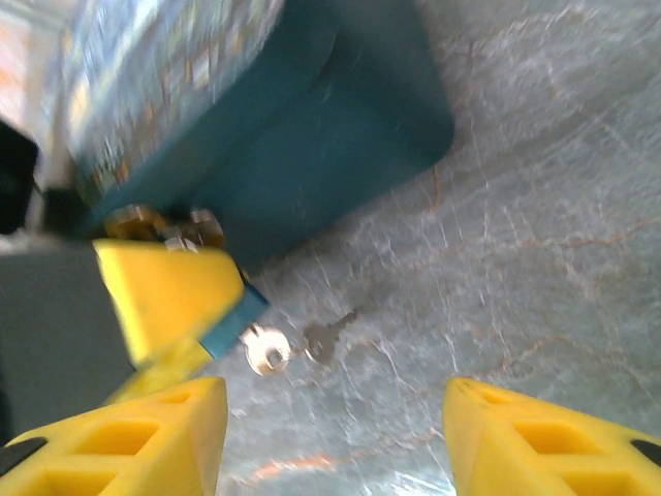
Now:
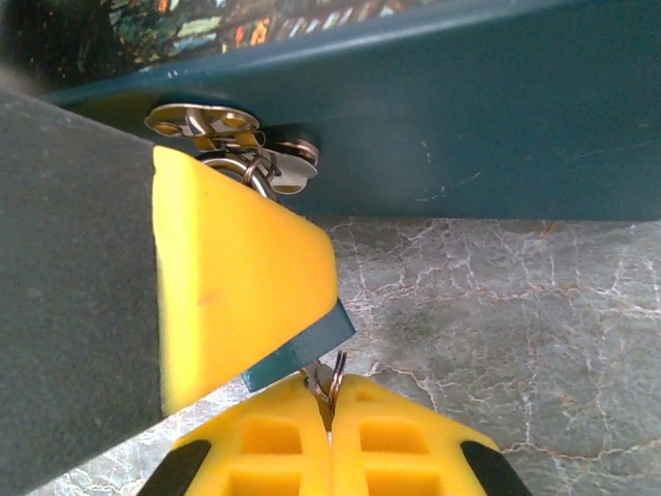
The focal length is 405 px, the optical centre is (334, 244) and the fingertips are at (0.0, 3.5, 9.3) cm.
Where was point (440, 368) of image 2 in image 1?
[389, 333]
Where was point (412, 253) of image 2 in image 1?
[354, 252]
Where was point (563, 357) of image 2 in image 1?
[465, 298]
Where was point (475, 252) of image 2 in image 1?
[392, 238]
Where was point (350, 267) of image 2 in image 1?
[318, 275]
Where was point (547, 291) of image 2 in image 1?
[444, 252]
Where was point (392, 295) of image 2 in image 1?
[348, 287]
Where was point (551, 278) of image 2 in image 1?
[443, 242]
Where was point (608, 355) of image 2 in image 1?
[493, 289]
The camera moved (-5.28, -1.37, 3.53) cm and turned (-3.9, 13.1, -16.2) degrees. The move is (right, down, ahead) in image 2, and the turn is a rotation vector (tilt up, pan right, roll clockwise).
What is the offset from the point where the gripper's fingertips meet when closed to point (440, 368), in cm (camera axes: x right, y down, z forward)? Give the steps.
In image 1: (389, 333)
Lens distortion: small
With the camera's turn undone = (389, 333) rotated by (3.9, -13.1, 16.2) degrees = (274, 304)
Parallax in x = 274 - 440 = -166 px
Pixels from centre = 274 - 334 = -60 px
Depth = (focal length · move right - pixels from centre · move ahead) / parallax = (405 · (-5.28) - (-60) · 3.53) / (-166) = (-2138.4 - (-211.8)) / (-166) = -1926.6 / (-166) = 11.6 cm
Right of the camera = (x - centre x) · depth / focal length = (440 - 334) · 11.6 / 405 = 3.0 cm
Down from the camera = (y - centre y) · depth / focal length = (368 - 244) · 11.6 / 405 = 3.6 cm
Offset = (right, down, depth) - fingertips = (3.0, 3.6, 11.6) - (0.0, 3.5, 9.3) = (3.0, 0.1, 2.3) cm
Between the fingers? no
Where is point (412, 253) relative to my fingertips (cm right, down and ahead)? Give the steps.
In image 1: (354, 252)
Lens distortion: small
With the camera's turn undone = (354, 252) rotated by (3.9, -13.1, 16.2) degrees = (263, 217)
Parallax in x = 263 - 412 = -149 px
Pixels from centre = 263 - 334 = -71 px
Depth = (focal length · move right - pixels from centre · move ahead) / parallax = (405 · (-5.28) - (-71) · 3.53) / (-149) = (-2138.4 - (-250.63)) / (-149) = -1887.77 / (-149) = 12.7 cm
Right of the camera = (x - centre x) · depth / focal length = (412 - 334) · 12.7 / 405 = 2.4 cm
Down from the camera = (y - centre y) · depth / focal length = (253 - 244) · 12.7 / 405 = 0.3 cm
Offset = (right, down, depth) - fingertips = (2.4, 0.3, 12.7) - (0.0, 3.5, 9.3) = (2.4, -3.2, 3.4) cm
Between the fingers? no
